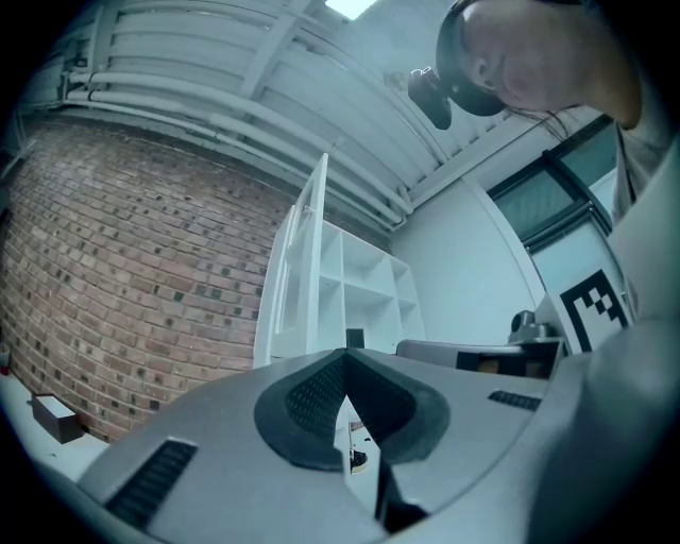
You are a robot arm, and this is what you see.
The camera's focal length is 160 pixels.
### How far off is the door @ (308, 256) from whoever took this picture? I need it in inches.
Approximately 11.9 inches

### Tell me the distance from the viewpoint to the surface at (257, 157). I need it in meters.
Approximately 1.054 meters

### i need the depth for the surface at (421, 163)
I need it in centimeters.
Approximately 140.2 centimeters

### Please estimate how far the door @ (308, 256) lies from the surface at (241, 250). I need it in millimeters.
Approximately 680 millimeters

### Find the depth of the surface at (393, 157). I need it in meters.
Approximately 1.382 meters

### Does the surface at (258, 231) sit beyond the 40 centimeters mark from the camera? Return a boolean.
True

